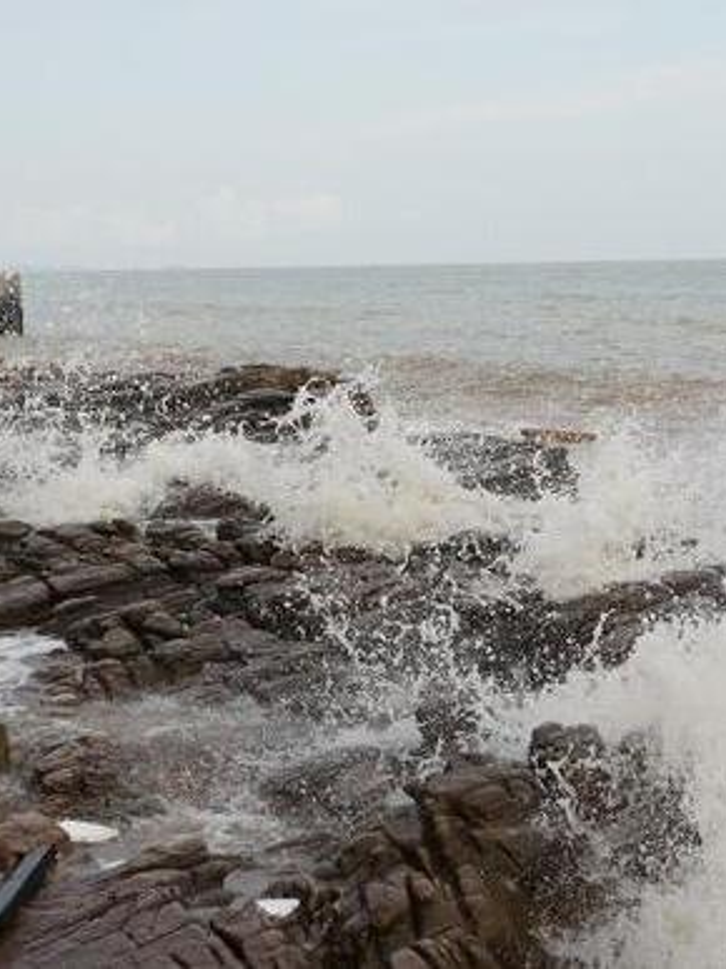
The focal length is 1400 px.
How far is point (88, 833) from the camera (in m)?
6.855
